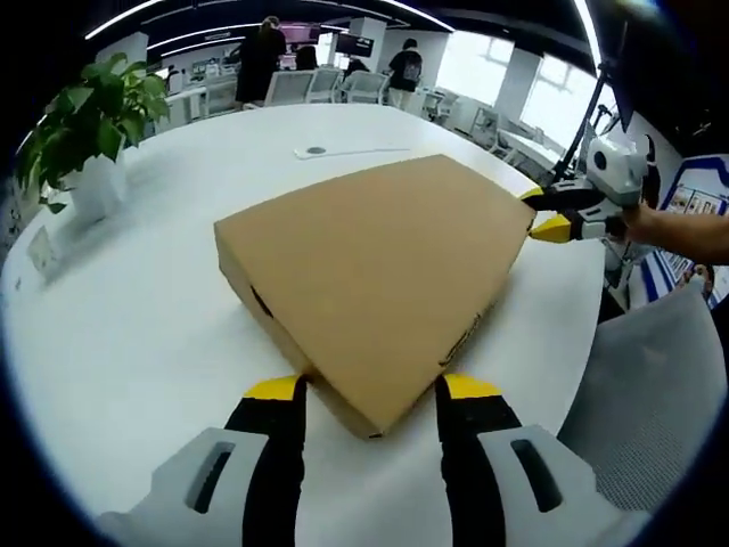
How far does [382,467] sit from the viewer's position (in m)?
0.130

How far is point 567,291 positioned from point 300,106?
104.4cm

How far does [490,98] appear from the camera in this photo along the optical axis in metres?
3.649

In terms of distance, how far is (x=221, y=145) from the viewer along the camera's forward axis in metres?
0.431

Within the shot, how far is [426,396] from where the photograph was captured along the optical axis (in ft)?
0.573

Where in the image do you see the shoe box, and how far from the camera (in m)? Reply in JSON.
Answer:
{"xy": [376, 279], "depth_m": 0.120}

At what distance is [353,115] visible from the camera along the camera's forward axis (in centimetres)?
73.6

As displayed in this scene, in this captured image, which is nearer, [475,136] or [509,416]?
[509,416]

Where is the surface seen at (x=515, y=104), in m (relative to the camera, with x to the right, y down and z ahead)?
(2.865, -3.358, 3.341)

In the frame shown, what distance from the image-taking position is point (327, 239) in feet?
0.428

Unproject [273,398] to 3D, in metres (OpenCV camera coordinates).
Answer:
(-0.042, 0.053, 0.084)

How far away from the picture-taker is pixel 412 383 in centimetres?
9.0

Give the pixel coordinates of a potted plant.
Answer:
(91, 131)

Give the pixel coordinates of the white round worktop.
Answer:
(125,342)

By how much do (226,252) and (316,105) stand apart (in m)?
0.972

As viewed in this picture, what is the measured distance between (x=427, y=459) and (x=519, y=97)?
218.36 inches

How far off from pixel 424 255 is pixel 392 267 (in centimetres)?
2.4

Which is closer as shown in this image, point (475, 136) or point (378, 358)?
point (378, 358)

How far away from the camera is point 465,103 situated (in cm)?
394.7

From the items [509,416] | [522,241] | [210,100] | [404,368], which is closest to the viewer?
[509,416]
